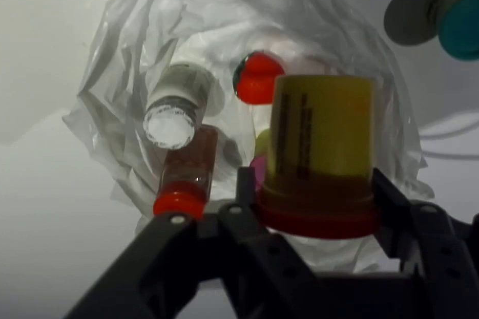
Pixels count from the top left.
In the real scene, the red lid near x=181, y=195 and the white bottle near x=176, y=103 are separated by seven centimetres, point to point.
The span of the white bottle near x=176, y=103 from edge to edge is five centimetres.
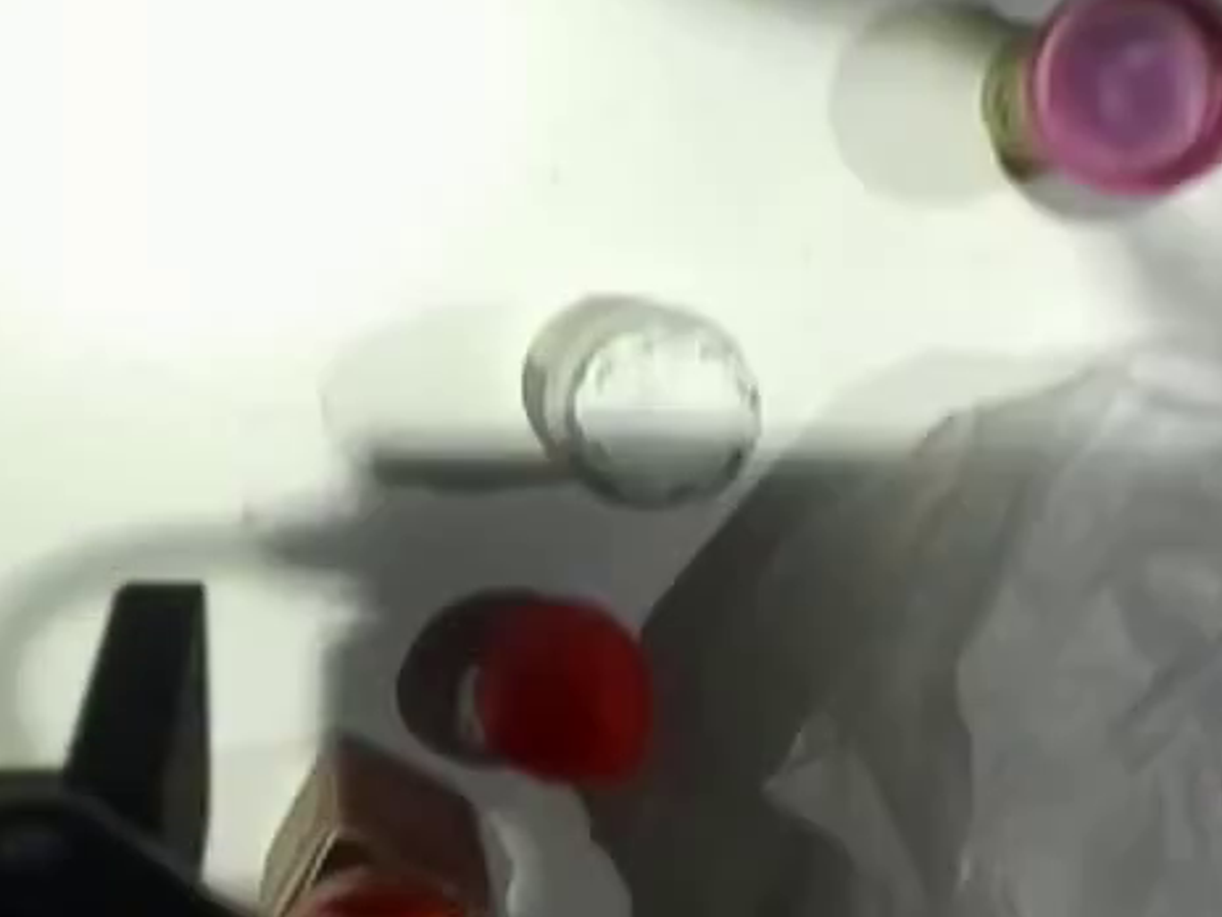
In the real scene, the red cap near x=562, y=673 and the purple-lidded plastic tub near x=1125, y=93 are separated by eighteen centimetres, point to point.
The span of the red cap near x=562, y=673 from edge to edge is four centimetres.
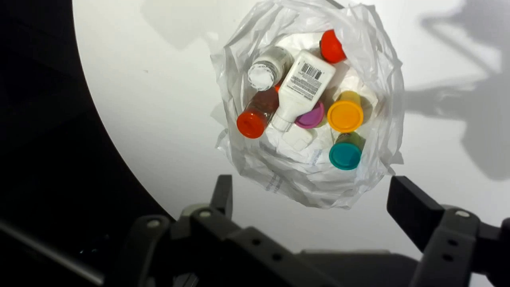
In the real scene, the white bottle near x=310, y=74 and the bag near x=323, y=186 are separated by twenty-three centimetres, point to point.
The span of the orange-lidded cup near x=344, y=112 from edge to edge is five centimetres.
